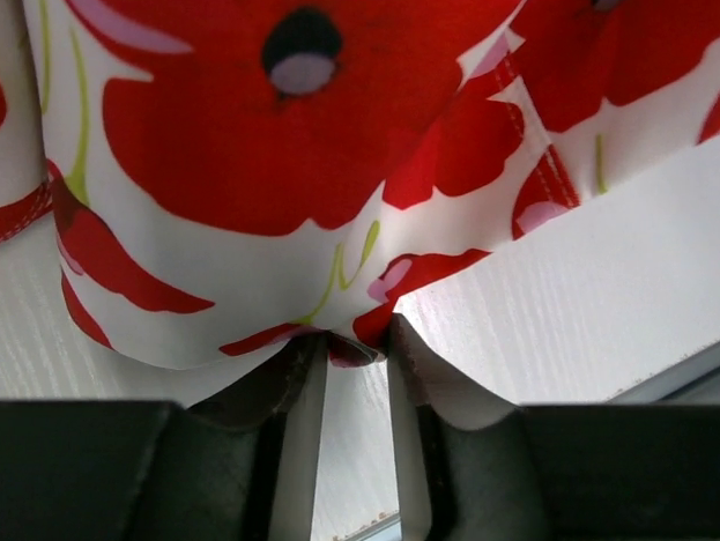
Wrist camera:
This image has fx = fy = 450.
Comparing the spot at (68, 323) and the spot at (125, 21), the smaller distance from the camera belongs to the spot at (125, 21).
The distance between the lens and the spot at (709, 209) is 21.0 cm.
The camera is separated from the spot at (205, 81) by 6.9 cm.
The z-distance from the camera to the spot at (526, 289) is 18.0 cm.
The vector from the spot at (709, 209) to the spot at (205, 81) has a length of 23.5 cm.
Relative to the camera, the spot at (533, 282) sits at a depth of 18.1 cm.
